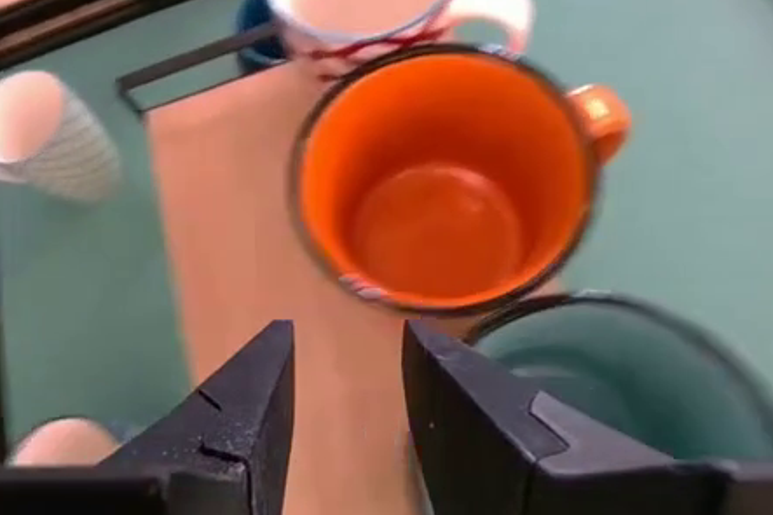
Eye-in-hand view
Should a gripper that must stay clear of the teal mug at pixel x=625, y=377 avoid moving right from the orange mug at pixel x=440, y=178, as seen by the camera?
yes
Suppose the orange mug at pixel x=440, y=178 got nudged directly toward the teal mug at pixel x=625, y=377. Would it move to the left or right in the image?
right
